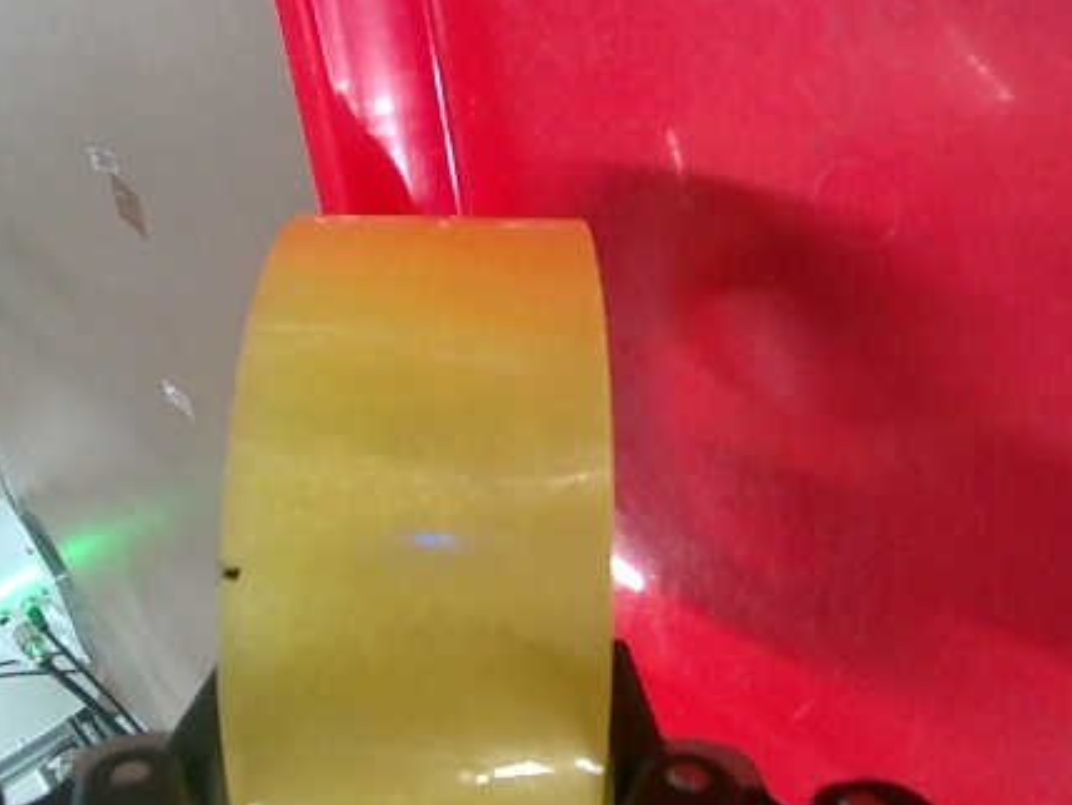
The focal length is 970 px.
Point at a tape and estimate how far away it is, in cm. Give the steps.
Position in the image: (418, 561)
Opposite edges: (223, 576), (608, 576)
Span in pixels = 608 - 223 = 385 px
Physical span ≈ 4.7 cm
Distance = focal length * physical span / span in pixels = 970 * 4.7 / 385 = 11.8 cm
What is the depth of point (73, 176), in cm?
49.6
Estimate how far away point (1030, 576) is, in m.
0.171
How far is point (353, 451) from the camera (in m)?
0.119
